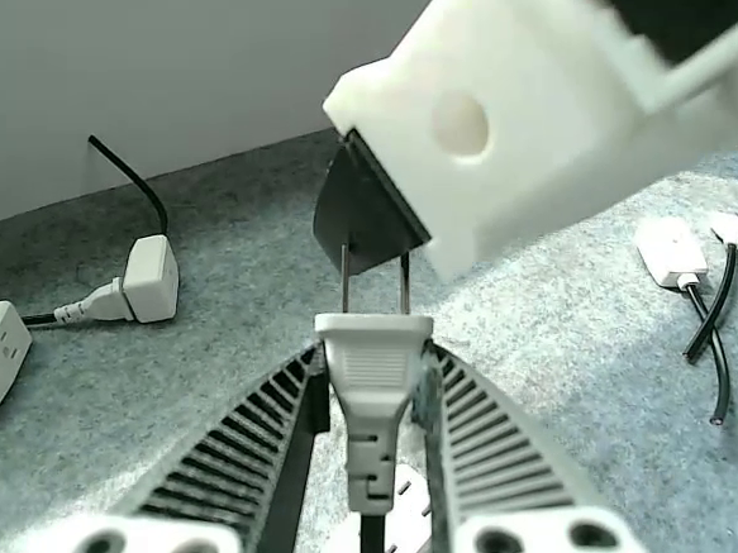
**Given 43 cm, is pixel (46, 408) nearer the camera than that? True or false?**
True.

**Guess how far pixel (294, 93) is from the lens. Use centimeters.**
51.0 cm.

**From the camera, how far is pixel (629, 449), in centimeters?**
27.1 cm.

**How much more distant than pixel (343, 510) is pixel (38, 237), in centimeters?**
16.4 cm.

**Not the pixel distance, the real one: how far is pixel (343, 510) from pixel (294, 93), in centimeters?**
38.2 cm.

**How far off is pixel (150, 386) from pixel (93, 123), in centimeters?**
22.7 cm.

